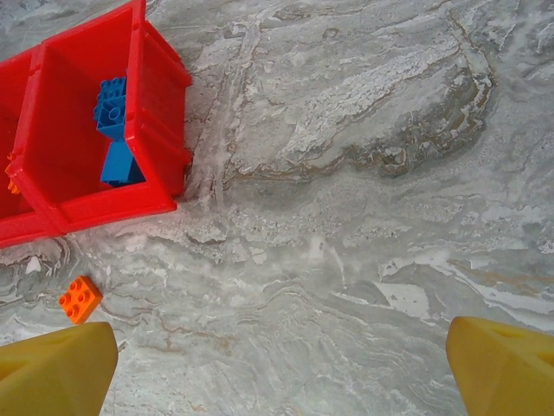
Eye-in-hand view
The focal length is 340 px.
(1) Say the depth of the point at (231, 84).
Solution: 32.7 cm
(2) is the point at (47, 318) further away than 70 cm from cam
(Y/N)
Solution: N
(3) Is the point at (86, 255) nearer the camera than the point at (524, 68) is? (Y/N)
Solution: N
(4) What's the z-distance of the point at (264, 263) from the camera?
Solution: 26.1 cm
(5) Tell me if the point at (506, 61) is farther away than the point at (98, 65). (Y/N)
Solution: N
